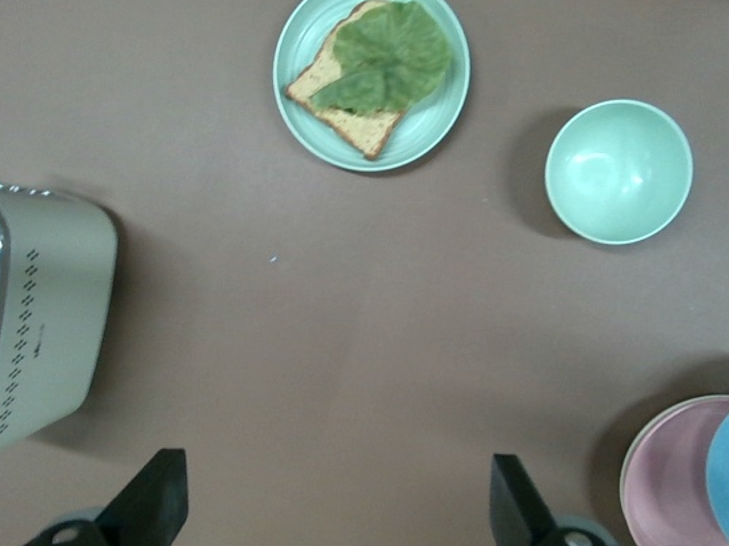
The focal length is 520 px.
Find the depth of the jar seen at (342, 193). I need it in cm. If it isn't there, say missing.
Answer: missing
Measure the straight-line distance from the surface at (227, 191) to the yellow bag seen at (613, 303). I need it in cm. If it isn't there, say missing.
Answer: missing
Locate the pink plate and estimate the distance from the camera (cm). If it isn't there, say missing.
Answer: (672, 476), 52.0 cm
